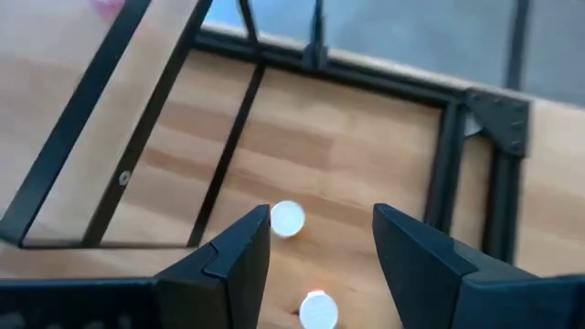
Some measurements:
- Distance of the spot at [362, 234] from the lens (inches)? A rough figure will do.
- About 11 in.
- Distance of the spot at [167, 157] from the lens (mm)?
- I'd estimate 306 mm.
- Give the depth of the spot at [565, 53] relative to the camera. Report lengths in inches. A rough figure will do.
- It's roughly 13 in from the lens.
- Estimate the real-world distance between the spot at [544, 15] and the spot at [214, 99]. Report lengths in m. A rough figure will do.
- Around 0.39 m.
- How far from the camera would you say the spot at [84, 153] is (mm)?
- 148 mm, roughly.
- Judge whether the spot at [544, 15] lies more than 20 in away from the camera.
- nope
